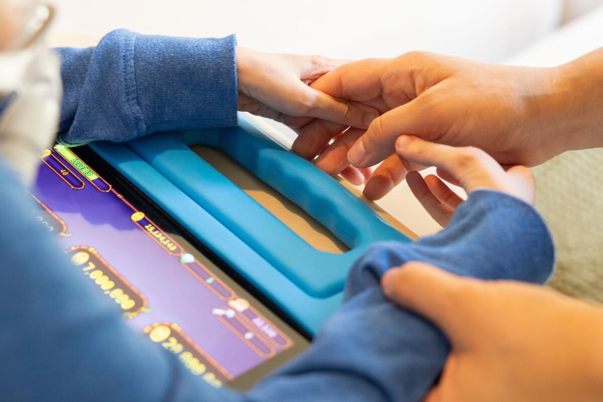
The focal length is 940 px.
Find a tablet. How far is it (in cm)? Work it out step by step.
Pixel: (160, 272)
Opposite edges: (41, 169), (273, 369)
Size in pixels = √((273 - 41)² + (369 - 169)²) = 306 px
Real size ≈ 15.9 cm
Distance from the camera = focal length · real size / size in pixels = 940 · 15.9 / 306 = 48.8 cm
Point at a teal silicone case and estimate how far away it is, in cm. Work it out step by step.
Pixel: (253, 222)
Opposite edges: (96, 142), (349, 266)
Size in pixels = √((349 - 96)² + (266 - 142)²) = 282 px
Real size ≈ 16.1 cm
Distance from the camera = focal length · real size / size in pixels = 940 · 16.1 / 282 = 53.7 cm
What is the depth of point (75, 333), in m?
0.357
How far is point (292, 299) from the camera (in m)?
0.482
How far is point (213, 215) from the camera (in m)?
0.531
